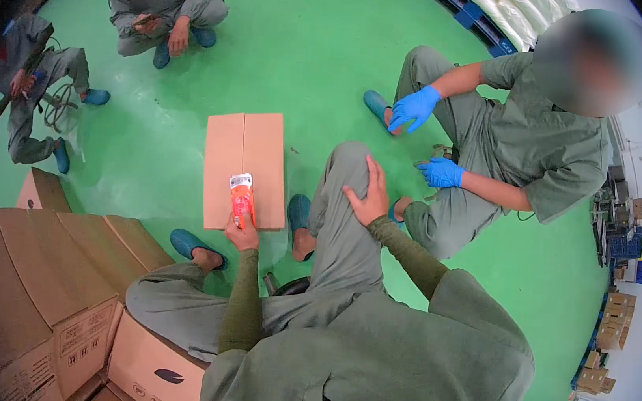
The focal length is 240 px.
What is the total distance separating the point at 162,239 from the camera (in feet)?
2.740

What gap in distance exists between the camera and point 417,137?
3.698ft

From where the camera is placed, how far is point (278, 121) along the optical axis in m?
0.735

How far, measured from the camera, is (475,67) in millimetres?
596

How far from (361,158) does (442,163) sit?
1.124 ft

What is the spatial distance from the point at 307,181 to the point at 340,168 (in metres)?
0.424

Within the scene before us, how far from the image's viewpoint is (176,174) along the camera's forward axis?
2.879 feet

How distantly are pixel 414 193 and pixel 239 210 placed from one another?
805 mm

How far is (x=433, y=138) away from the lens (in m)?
1.161

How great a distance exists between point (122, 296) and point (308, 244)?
64.9 cm

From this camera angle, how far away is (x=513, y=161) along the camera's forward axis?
0.548m

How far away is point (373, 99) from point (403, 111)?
48.9 cm

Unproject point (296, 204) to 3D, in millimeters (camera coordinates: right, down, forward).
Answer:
(-99, 17, 993)

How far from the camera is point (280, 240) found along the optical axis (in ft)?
3.235

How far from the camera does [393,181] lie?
3.526ft

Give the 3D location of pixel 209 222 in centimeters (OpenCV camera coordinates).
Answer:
(-32.9, 6.1, 65.8)

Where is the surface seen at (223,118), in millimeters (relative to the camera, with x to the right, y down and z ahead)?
(-308, -262, 694)

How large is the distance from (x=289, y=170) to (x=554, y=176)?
3.211 feet
